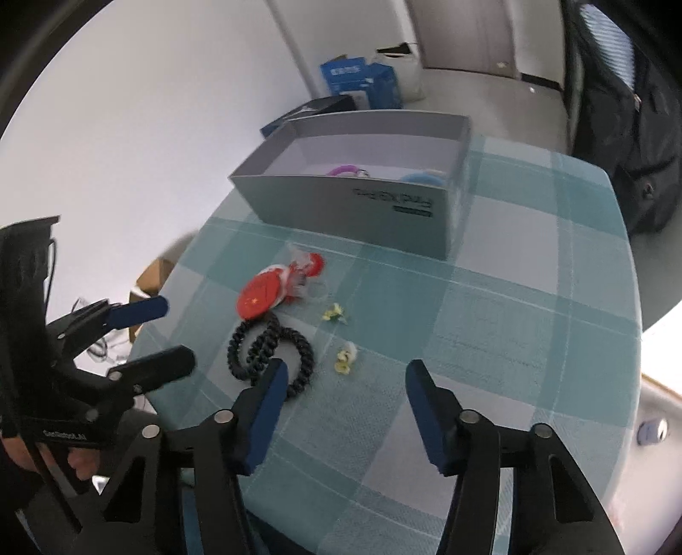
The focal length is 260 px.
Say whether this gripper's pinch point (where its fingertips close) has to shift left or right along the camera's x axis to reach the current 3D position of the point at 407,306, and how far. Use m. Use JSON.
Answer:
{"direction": "right", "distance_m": 0.036}

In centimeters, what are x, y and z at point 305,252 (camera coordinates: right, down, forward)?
(-3.1, -3.1, 19.0)

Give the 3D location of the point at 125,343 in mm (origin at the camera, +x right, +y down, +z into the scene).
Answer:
(-820, 174, 699)

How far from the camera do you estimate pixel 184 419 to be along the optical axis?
0.545 ft

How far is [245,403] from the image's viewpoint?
0.081 meters

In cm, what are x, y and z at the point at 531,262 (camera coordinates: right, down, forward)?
(12.5, -2.3, 14.6)

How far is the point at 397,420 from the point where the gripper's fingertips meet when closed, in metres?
0.041

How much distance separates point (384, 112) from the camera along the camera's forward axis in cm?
17.8

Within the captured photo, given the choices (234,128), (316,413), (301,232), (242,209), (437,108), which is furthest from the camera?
(437,108)

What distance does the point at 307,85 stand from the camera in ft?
3.248

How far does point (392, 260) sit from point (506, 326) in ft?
0.292

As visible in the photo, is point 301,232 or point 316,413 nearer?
point 316,413

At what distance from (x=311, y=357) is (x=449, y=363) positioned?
0.273 feet

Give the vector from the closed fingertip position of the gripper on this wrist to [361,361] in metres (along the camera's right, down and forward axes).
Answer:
(0.007, 0.003, 0.024)

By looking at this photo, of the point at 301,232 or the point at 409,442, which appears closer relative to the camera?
the point at 409,442

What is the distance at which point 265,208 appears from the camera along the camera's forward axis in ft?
0.716

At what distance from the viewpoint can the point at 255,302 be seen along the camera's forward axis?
0.593 feet

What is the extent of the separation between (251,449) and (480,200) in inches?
8.58

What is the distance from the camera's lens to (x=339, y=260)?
0.641 feet

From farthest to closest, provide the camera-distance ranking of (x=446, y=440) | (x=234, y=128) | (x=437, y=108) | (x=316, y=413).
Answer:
(x=437, y=108)
(x=234, y=128)
(x=316, y=413)
(x=446, y=440)

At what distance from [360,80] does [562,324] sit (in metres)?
1.328

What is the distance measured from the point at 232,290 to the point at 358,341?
12.4 centimetres

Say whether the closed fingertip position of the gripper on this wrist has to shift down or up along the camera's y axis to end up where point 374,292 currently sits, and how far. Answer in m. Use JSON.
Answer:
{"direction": "up", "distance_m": 0.039}

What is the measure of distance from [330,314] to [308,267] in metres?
0.042

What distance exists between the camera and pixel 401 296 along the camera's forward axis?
166 millimetres

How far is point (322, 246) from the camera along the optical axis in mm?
207

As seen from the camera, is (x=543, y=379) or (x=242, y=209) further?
(x=242, y=209)
